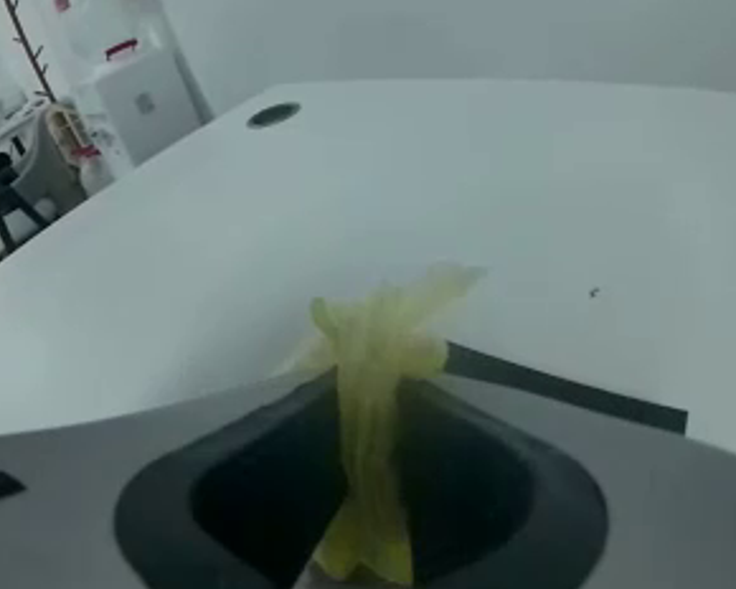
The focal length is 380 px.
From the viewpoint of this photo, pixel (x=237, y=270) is 23.9cm away.
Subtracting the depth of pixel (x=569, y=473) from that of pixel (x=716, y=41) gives 26.8cm.
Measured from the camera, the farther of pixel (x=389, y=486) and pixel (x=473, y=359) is pixel (x=473, y=359).
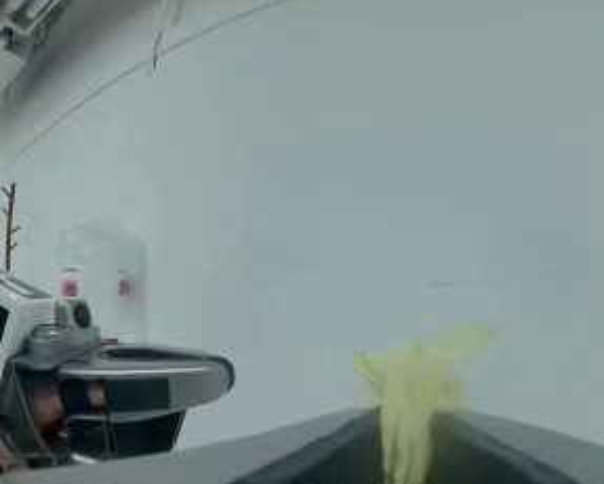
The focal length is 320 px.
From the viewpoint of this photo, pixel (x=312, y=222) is 95.8cm away.
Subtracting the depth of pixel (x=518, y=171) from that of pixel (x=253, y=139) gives 41.6cm.
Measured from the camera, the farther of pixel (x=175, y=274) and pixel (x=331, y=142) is pixel (x=175, y=274).
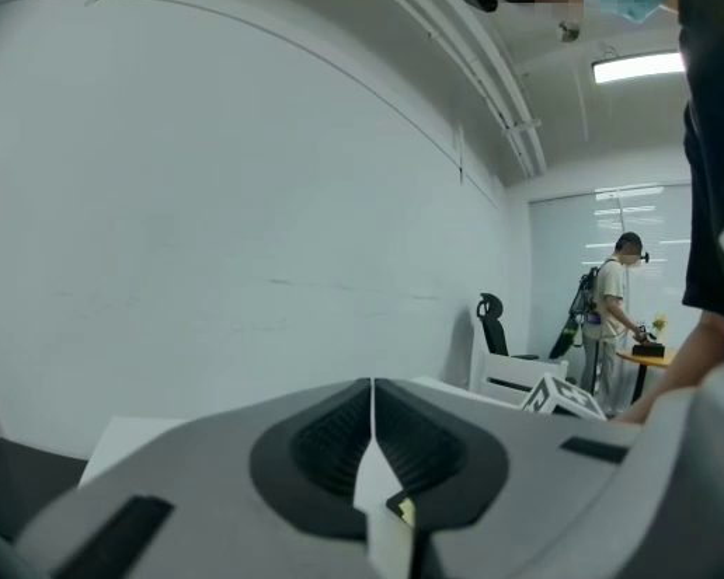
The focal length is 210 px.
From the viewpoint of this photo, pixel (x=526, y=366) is 69.0cm away.
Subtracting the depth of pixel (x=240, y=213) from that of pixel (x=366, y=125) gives 28.5cm.
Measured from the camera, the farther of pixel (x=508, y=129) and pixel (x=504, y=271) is pixel (x=504, y=271).
